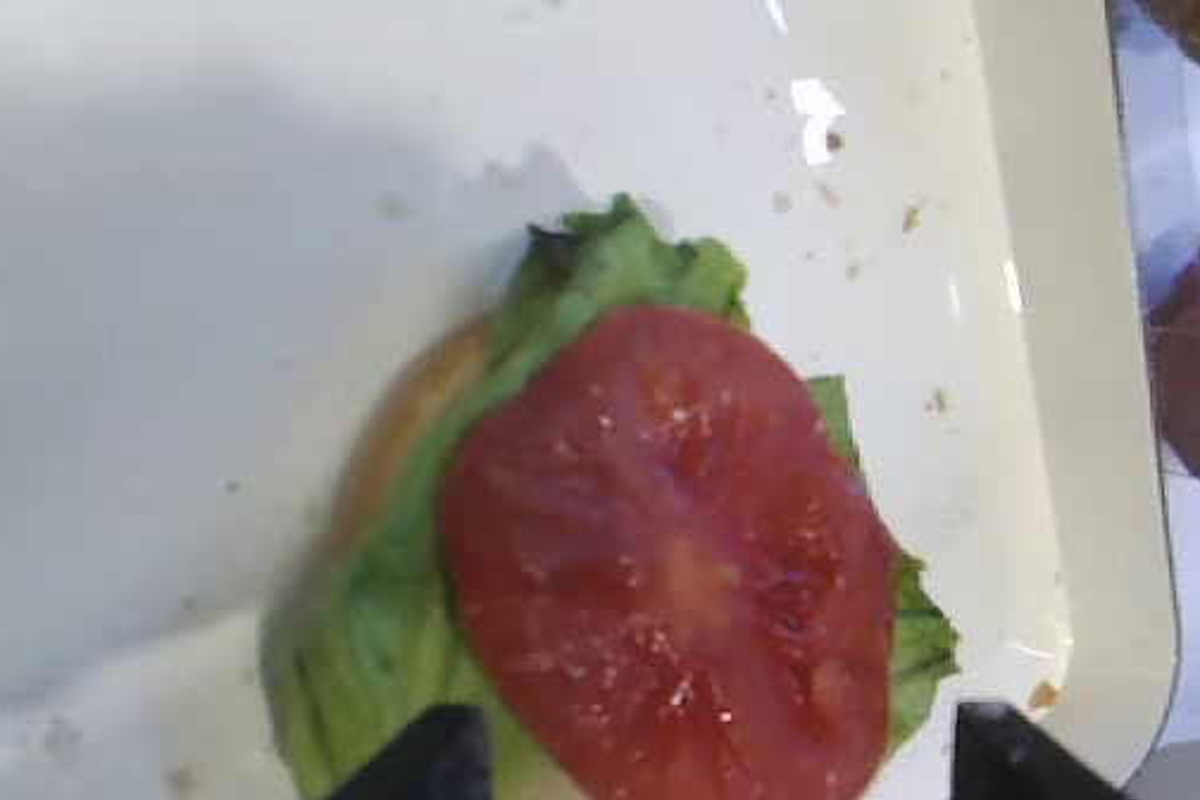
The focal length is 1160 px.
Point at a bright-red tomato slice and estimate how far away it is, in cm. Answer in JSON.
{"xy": [672, 558], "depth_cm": 16.3}
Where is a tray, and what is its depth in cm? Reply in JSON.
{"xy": [227, 203], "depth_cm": 14.8}
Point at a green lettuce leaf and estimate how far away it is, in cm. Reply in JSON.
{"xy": [365, 653], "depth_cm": 15.2}
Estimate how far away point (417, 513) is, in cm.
15.1
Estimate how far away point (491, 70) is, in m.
0.168
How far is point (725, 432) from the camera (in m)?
0.166
